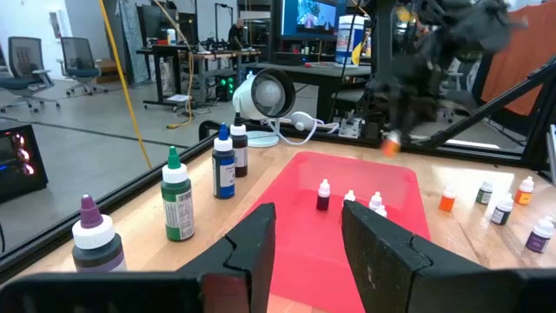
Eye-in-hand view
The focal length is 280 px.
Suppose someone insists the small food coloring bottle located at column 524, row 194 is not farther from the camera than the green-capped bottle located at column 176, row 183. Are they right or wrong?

Wrong.

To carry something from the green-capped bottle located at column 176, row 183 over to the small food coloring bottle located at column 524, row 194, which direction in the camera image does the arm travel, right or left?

Right.

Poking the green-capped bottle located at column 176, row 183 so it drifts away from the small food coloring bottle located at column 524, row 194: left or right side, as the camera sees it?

Right.

